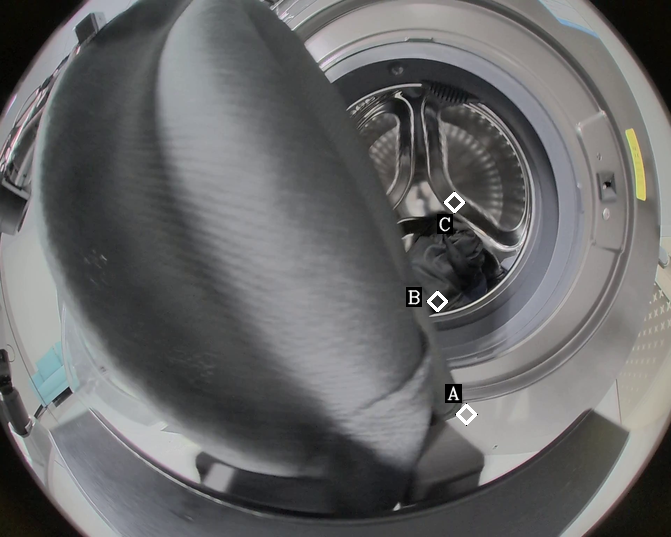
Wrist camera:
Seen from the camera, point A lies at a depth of 0.18 meters.
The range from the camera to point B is 0.26 meters.
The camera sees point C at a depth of 0.33 meters.
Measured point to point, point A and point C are 0.38 meters apart.
